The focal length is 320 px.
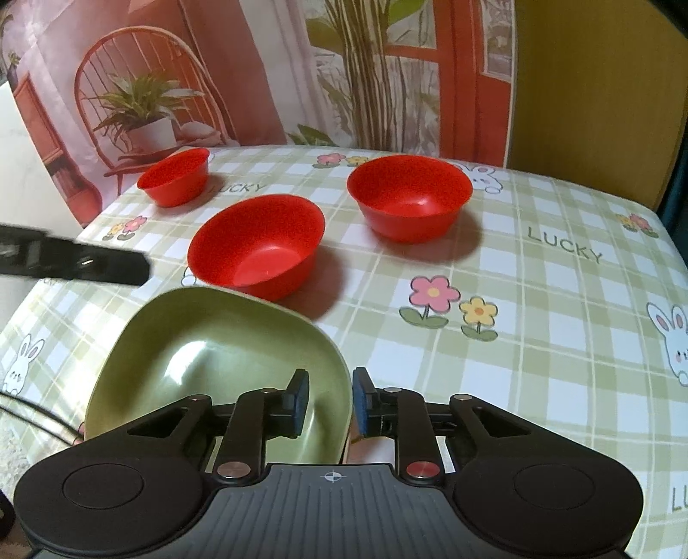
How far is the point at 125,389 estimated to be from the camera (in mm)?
148

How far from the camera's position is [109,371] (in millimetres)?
141

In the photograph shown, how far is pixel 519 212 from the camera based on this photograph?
34.6cm

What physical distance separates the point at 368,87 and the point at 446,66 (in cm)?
14.3

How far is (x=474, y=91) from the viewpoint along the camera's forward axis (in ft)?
1.294

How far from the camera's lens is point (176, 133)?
64.9 centimetres

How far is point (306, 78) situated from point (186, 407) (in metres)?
0.589

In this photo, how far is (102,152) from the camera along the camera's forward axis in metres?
0.702

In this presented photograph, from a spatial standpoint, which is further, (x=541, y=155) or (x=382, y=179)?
(x=541, y=155)

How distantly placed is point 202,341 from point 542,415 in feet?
0.791

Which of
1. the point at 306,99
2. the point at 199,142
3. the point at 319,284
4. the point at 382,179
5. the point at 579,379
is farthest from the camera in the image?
the point at 199,142

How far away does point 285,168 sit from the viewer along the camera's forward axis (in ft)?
1.556

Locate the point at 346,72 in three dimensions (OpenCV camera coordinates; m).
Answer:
(0.026, -0.388, 0.446)

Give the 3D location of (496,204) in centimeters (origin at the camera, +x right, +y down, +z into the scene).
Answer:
(21.0, -12.4, 36.1)

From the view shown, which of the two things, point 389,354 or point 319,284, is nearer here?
point 389,354

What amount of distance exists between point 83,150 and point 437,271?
3.425 feet

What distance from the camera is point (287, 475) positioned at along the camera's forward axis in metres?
0.056

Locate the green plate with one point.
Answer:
(215,357)
